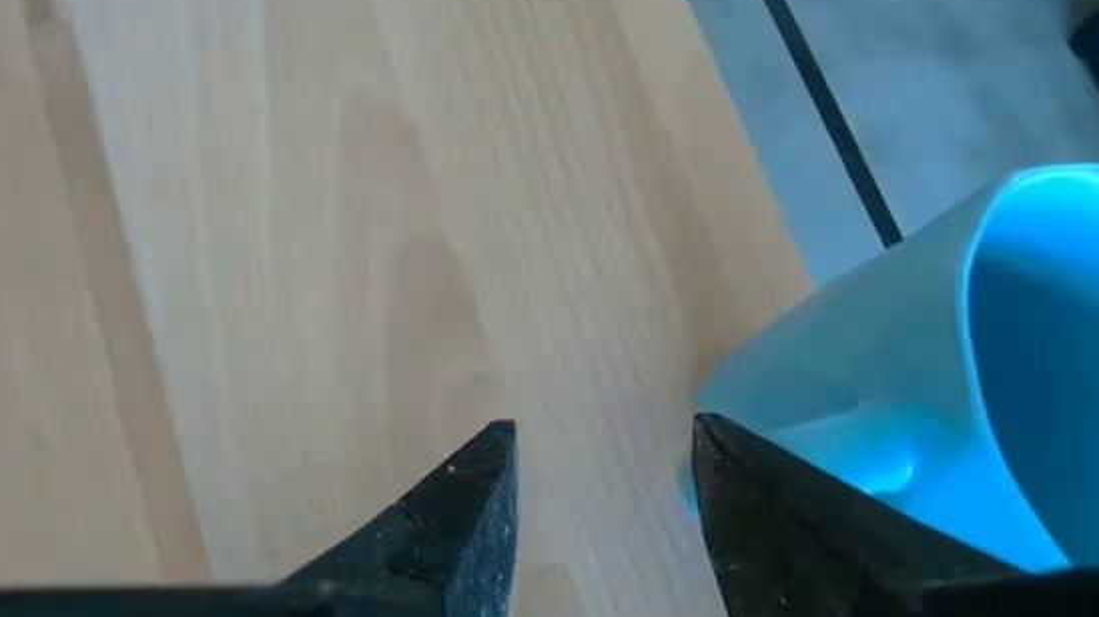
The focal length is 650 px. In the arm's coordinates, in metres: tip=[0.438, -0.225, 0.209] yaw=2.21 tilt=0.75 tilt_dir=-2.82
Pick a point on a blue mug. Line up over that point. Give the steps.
Blue mug: at (959, 367)
Going straight down, the gripper lands at: (506, 500)
Offset right in the picture ≈ 0.048 m
Offset up in the picture ≈ 0.011 m
Picture right, in the arm's axes = (cos(yaw), sin(yaw)) = (cos(2.21), sin(2.21)) = (-0.597, 0.803)
Picture up, in the arm's axes = (-sin(yaw), cos(yaw)) = (-0.803, -0.597)
Move = offset right · picture right + offset up · picture up = 0.048 · (-0.597, 0.803) + 0.011 · (-0.803, -0.597) = (-0.037, 0.032) m
Target = tip + move = (0.438, -0.225) + (-0.037, 0.032) = (0.401, -0.193) m
Distance to move = √((-0.037)² + 0.032²) = 0.049 m
Lined up before moving (within 0.02 m)? 0.049 ≥ 0.02, so no
